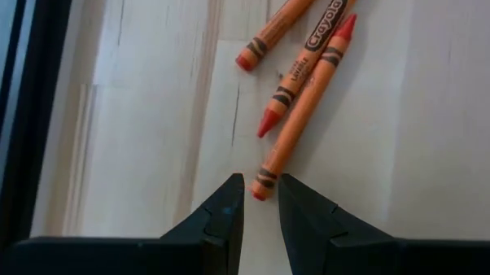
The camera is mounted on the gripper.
gripper pushed 0.054 m where it points... still short of the orange crayon located at 267,37? No.
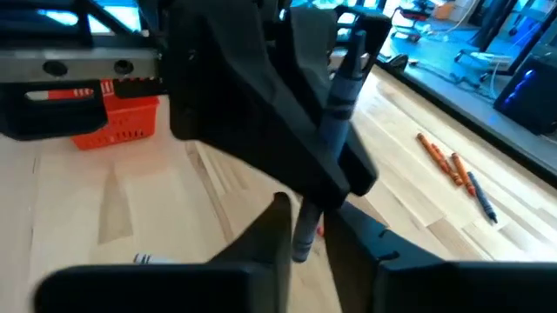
gripper pushed 0.6 m where it points... still short of the blue crayon located at 480,195? No.
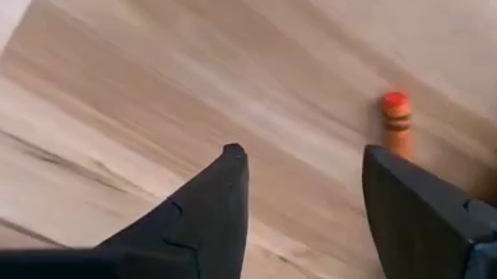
gripper pushed 0.02 m where it points... still short of the orange crayon? Yes.
